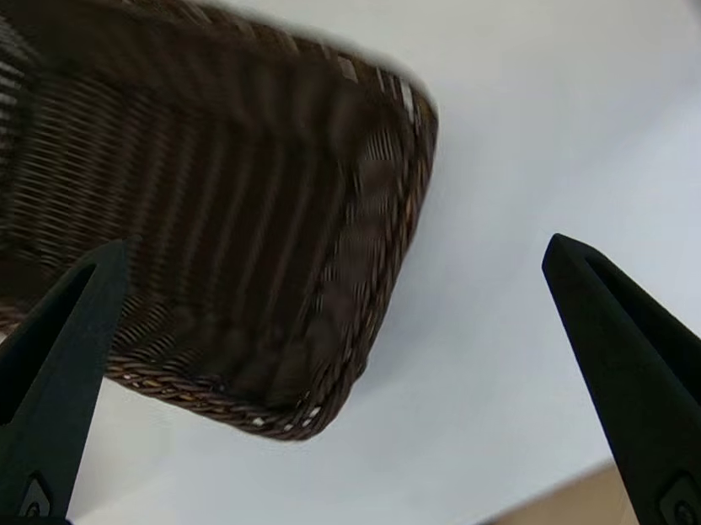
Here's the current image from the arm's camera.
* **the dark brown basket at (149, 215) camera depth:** 0.387 meters
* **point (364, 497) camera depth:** 0.413 meters
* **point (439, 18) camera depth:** 0.404 meters
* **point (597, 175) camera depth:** 0.408 meters
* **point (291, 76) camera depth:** 0.318 meters
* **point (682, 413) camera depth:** 0.085 meters
